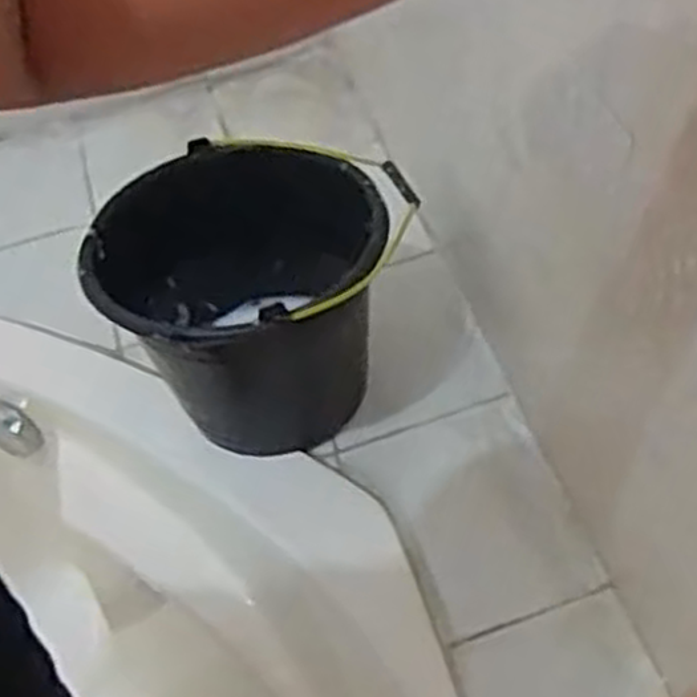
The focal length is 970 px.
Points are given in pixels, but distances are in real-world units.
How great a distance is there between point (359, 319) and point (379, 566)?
0.845ft

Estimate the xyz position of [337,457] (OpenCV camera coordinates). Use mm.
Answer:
(-9, 113, 1010)

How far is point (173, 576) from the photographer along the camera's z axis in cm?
105.1

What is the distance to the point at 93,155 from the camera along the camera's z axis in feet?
4.980

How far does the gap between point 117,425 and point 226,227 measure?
238 millimetres

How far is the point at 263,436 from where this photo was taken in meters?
1.024

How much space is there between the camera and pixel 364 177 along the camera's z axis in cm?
96.8

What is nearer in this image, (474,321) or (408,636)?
(408,636)

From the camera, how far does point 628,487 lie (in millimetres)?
700

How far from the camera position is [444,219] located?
122.3 centimetres

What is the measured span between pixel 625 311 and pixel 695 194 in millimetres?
156

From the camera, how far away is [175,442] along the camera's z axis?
3.436 feet

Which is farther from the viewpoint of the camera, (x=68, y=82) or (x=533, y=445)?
(x=533, y=445)

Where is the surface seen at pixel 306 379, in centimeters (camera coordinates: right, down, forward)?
(-4.2, 3.3, 102.7)

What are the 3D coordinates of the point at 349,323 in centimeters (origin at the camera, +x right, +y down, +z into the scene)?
(0.3, -2.6, 102.2)

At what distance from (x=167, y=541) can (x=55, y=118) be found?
74.0cm

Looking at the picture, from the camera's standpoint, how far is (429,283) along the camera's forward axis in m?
1.169

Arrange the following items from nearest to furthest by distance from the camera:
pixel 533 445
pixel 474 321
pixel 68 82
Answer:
1. pixel 68 82
2. pixel 533 445
3. pixel 474 321

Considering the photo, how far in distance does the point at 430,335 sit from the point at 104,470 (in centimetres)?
39.5

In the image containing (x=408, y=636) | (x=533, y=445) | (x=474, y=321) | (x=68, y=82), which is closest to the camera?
(x=68, y=82)

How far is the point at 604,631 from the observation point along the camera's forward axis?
85.4 cm

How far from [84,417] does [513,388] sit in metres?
0.458
